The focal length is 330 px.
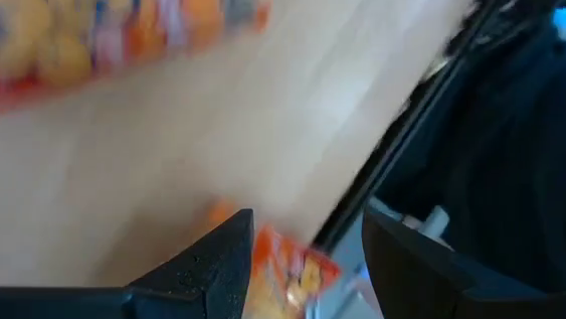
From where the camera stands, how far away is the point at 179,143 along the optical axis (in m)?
0.167

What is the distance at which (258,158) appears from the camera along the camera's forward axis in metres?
0.199

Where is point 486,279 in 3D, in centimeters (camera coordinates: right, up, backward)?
(3.9, -2.3, -6.2)

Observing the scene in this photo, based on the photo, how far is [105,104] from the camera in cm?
14.1

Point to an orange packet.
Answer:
[289, 276]

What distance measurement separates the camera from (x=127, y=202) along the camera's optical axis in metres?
0.164

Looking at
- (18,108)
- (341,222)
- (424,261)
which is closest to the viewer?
(424,261)

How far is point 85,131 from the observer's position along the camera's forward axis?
0.140m

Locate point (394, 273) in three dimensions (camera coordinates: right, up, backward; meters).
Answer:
(0.028, -0.029, -0.082)

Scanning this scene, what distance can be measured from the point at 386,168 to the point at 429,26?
0.363 ft

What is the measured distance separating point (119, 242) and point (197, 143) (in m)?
0.067

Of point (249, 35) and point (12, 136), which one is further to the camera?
point (249, 35)

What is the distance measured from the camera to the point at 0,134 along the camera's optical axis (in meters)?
0.124

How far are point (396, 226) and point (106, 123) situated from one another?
128 millimetres

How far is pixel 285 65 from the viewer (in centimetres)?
18.3

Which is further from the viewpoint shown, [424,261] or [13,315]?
[424,261]

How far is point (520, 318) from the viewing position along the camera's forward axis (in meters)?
0.045
